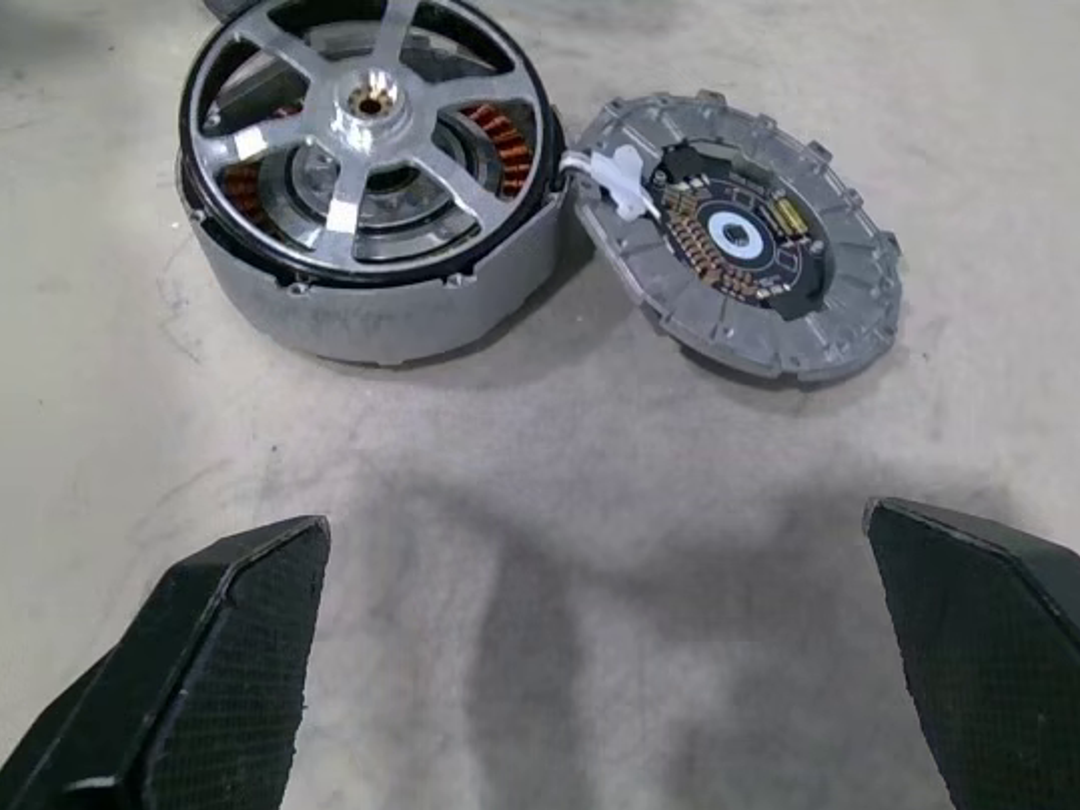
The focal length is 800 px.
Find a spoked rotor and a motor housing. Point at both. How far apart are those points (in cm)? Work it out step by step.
Spoked rotor: pixel (365, 159), depth ≈ 17.8 cm
Motor housing: pixel (383, 305), depth ≈ 16.8 cm
Offset across the image ≈ 3.6 cm
Depth offset = 17.8 − 16.8 = 1.0 cm
Distance = √(offset across the image² + depth offset²) = √(3.6² + 1.0²) = 3.7 cm
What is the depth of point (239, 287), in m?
0.175
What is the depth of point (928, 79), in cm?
25.3
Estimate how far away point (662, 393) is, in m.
0.193
